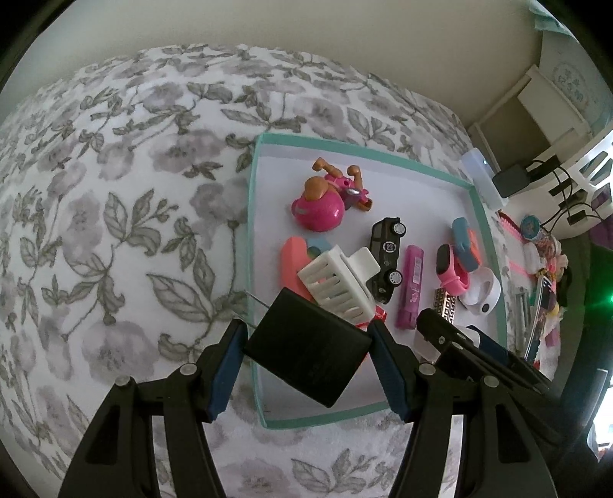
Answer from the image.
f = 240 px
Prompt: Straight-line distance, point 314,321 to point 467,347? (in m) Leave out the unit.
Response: 0.093

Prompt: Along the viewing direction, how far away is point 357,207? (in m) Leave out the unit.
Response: 0.219

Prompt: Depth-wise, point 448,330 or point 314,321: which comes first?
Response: point 314,321

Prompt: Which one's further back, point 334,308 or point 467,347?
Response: point 334,308

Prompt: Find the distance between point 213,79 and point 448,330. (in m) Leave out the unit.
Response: 0.385

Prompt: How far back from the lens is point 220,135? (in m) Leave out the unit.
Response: 0.208

